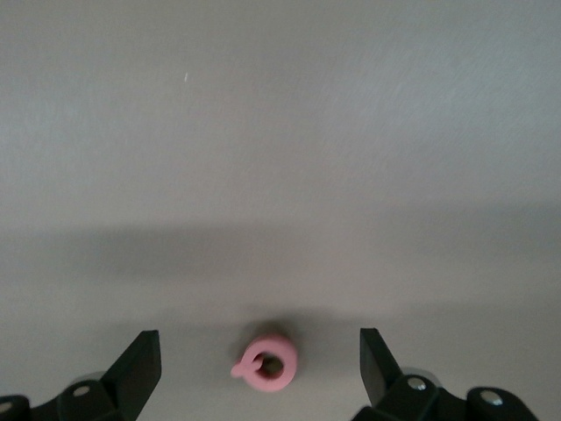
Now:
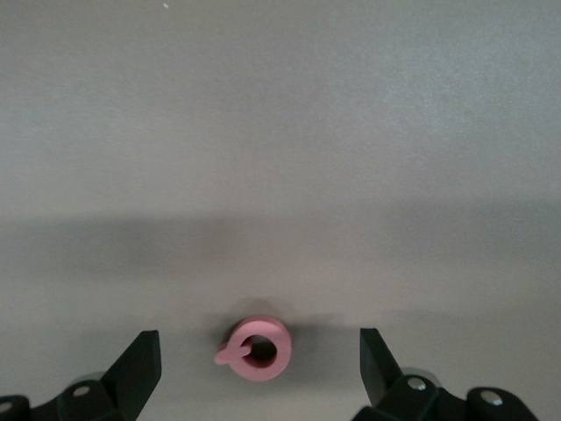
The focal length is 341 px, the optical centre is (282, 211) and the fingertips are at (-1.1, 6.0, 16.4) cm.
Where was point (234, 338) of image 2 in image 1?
[247, 354]
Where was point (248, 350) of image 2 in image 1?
[260, 364]
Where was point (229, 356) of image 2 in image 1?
[243, 369]
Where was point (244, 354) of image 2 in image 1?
[256, 368]
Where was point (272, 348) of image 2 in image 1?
[280, 362]
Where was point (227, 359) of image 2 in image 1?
[241, 372]
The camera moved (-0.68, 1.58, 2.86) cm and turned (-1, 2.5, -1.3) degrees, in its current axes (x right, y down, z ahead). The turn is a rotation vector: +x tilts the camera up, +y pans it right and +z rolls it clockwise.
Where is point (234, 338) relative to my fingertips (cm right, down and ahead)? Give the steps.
Same point in image 1: (247, 354)
Lens distortion: small
Without the rotation = (247, 354) rotated by (1, -2.5, 1.3) degrees = (229, 347)
Disparity in y = 347 - 338 = 9 px, too small to triangulate
Estimated depth ~ 17.2 cm
Right of the camera = (x - centre x) * depth / focal length = (234 - 282) * 17.2 / 341 = -2.4 cm
Down from the camera = (y - centre y) * depth / focal length = (338 - 211) * 17.2 / 341 = 6.4 cm
From the fingertips = (right, down, depth) - fingertips = (-2.4, 6.4, 17.2) - (-1.1, 6.0, 16.4) = (-1.3, 0.4, 0.8) cm
Between the fingers? maybe
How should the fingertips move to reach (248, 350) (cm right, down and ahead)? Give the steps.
Same point in image 1: (260, 364)
Lens distortion: small
Without the rotation = (260, 364) rotated by (1, -2.5, 1.3) degrees = (242, 357)
Disparity in y = 357 - 350 = 7 px, too small to triangulate
Estimated depth ~ 17.3 cm
Right of the camera = (x - centre x) * depth / focal length = (248 - 282) * 17.3 / 341 = -1.7 cm
Down from the camera = (y - centre y) * depth / focal length = (350 - 211) * 17.3 / 341 = 7.1 cm
From the fingertips = (right, down, depth) - fingertips = (-1.7, 7.1, 17.3) - (-1.1, 6.0, 16.4) = (-0.6, 1.1, 0.9) cm
Between the fingers? maybe
